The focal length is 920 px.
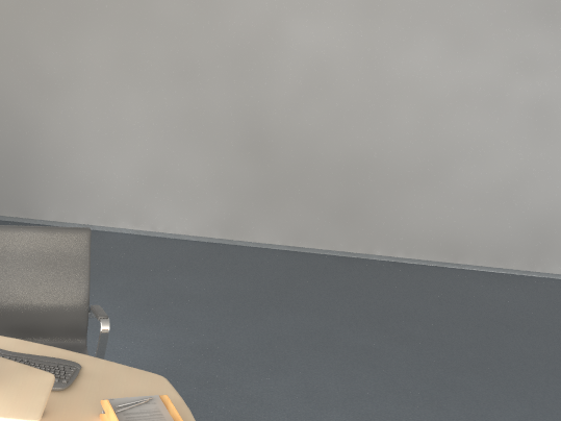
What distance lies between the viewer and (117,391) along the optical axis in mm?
3473

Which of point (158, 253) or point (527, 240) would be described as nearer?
point (158, 253)

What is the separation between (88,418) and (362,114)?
4.55 m

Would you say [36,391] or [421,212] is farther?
[421,212]

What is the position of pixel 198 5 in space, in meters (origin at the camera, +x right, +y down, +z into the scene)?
(-0.62, -1.53, 7.02)

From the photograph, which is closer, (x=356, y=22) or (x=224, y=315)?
(x=224, y=315)

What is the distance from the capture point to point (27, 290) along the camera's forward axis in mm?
4168

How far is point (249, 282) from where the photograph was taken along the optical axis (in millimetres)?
6780

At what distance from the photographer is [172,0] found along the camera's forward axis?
6995 millimetres

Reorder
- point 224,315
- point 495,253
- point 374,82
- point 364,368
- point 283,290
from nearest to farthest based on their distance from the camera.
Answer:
point 364,368 → point 224,315 → point 283,290 → point 374,82 → point 495,253

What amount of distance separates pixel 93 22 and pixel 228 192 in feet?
5.52

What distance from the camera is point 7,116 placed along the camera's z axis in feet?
23.5

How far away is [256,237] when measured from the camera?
7.58 meters

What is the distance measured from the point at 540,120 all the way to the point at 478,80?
0.60 metres

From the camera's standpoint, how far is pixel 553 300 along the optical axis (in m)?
7.28

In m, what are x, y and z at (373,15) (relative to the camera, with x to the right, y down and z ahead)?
(0.68, -1.45, 7.12)

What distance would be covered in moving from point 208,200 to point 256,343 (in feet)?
6.41

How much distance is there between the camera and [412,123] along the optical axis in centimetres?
738

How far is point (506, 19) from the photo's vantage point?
7194mm

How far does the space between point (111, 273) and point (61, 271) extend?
2.38 meters

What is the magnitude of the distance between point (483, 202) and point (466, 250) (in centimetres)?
42

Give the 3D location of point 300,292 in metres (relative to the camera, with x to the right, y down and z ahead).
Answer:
(0.14, 0.60, 6.74)

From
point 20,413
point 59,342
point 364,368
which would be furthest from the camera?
point 364,368
